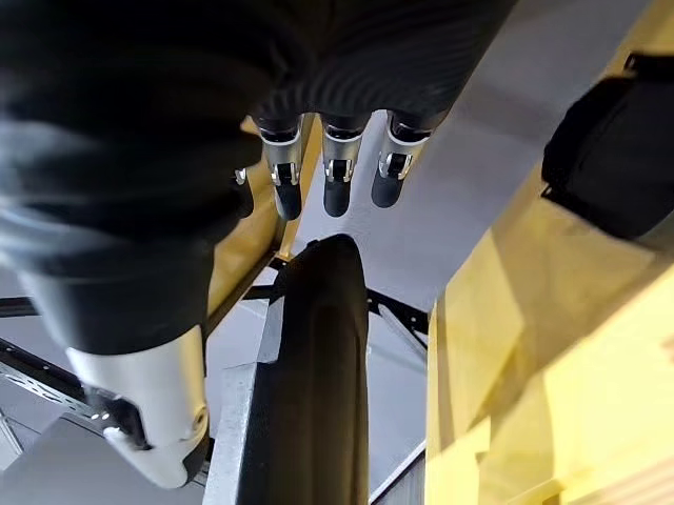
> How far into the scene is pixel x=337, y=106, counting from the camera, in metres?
Around 0.084 m.
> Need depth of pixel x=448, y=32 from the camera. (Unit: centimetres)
Its depth is about 6.5 cm.
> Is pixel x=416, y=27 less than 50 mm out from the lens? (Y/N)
N
